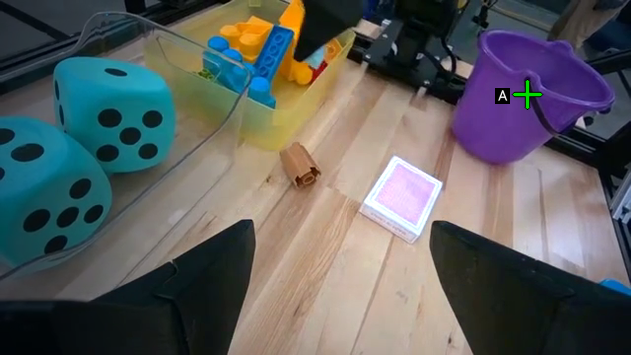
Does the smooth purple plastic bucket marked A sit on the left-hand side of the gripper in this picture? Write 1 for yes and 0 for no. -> 0
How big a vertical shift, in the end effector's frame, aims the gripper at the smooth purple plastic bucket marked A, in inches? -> up: 1.0 inches
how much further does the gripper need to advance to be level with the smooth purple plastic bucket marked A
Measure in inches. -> approx. 10.1 inches
